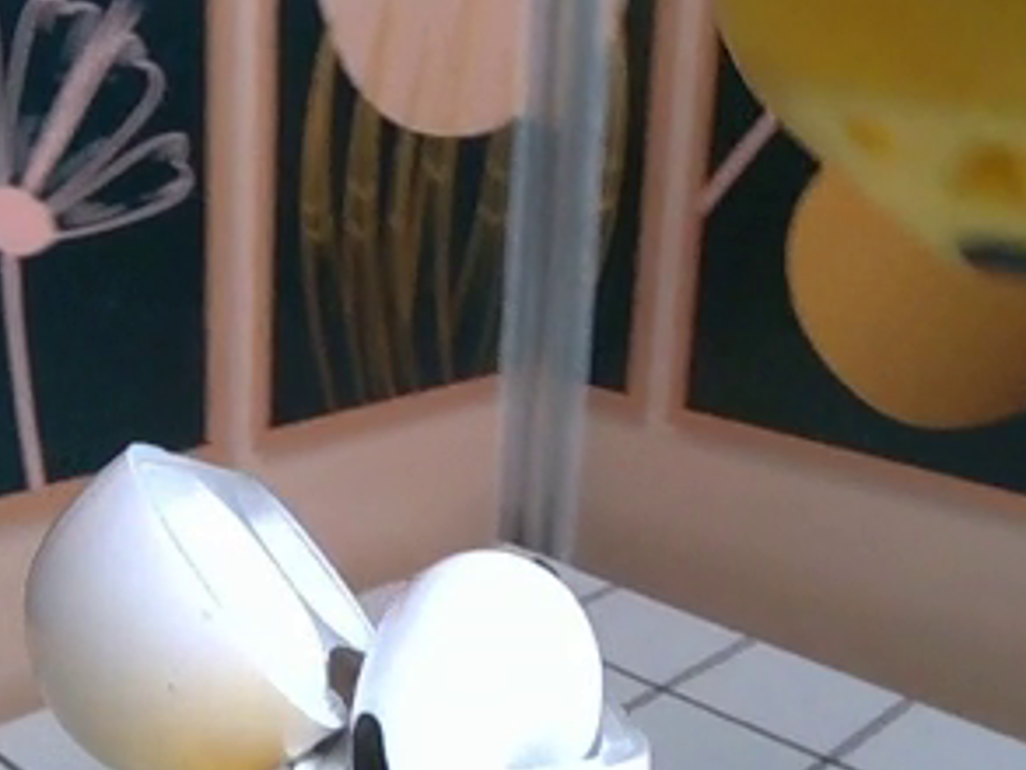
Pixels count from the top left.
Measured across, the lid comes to 1.9 centimeters.
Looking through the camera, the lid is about 7.5 centimeters away.
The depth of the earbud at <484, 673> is 8.1 centimeters.
